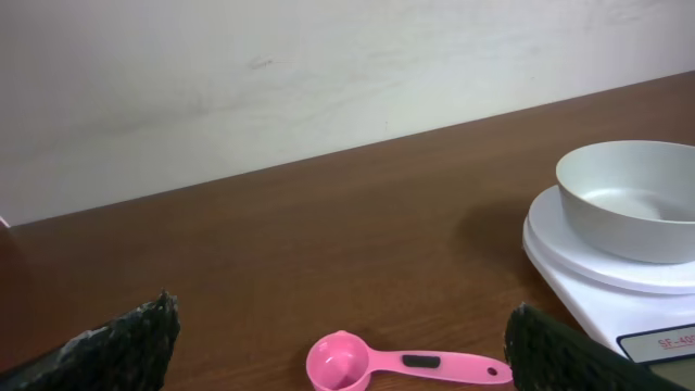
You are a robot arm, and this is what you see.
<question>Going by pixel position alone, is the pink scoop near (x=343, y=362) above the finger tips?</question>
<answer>No.</answer>
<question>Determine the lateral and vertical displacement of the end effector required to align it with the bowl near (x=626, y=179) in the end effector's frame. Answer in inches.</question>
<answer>To line the gripper up with the bowl near (x=626, y=179) in its own frame, it should move 9.7 inches to the right and 2.0 inches down.</answer>
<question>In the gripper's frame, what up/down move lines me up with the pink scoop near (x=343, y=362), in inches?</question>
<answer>Go 6.1 inches down.</answer>
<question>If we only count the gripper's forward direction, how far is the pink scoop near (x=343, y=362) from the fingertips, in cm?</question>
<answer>Roughly 11.1 centimeters.</answer>
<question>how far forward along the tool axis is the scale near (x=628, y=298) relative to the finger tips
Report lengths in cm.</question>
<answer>11.7 centimeters forward.</answer>
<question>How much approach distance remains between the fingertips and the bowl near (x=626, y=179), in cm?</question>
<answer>Close to 21.4 centimeters.</answer>
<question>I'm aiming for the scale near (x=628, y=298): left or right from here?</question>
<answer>Right!</answer>
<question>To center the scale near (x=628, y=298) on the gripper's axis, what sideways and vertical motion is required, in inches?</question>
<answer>Shift 7.7 inches to the right and 3.9 inches down.</answer>
